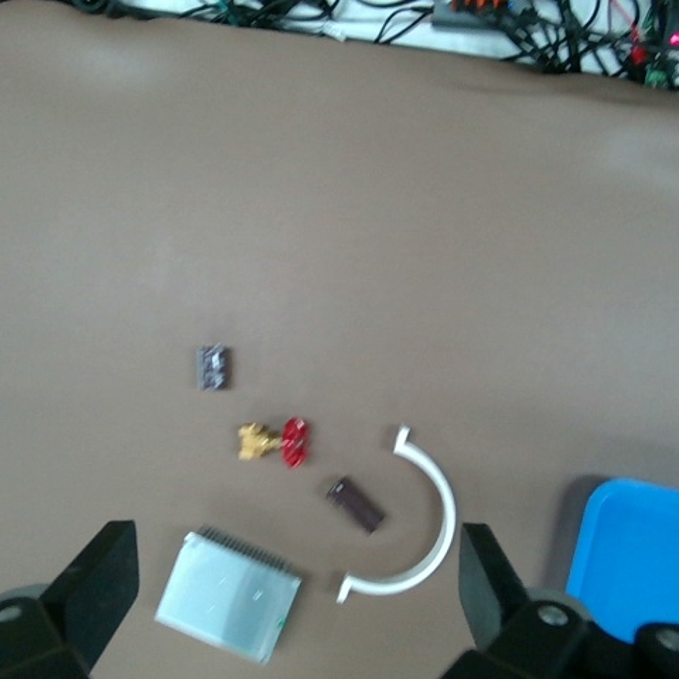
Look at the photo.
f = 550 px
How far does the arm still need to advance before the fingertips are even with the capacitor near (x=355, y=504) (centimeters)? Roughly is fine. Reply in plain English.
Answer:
Ignoring sideways offset, the capacitor near (x=355, y=504) is ahead of the fingertips along the approach axis by 41 cm.
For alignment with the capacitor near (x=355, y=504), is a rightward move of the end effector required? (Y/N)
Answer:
Y.
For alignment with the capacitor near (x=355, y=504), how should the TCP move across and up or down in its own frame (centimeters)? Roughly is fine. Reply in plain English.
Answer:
To line the gripper up with the capacitor near (x=355, y=504) in its own frame, it should move 3 cm right and 14 cm down.
